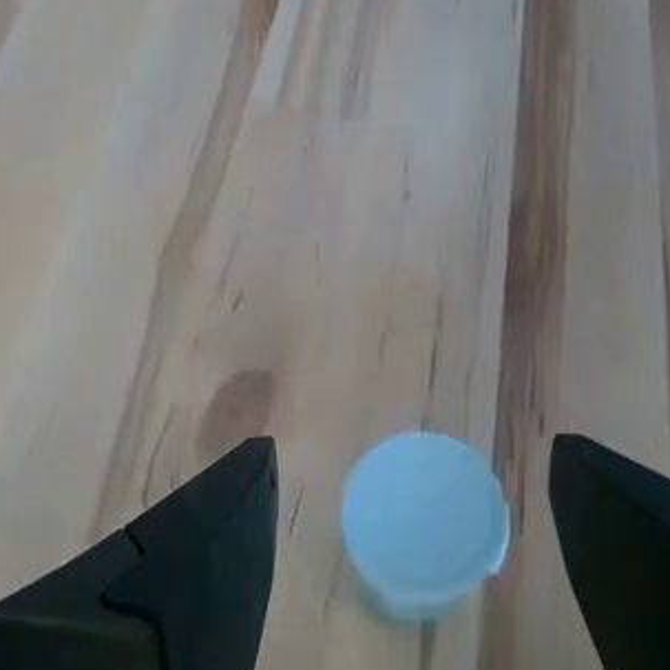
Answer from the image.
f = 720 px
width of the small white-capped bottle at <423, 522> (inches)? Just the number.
1.1

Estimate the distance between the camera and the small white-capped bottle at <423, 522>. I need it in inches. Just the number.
4.5

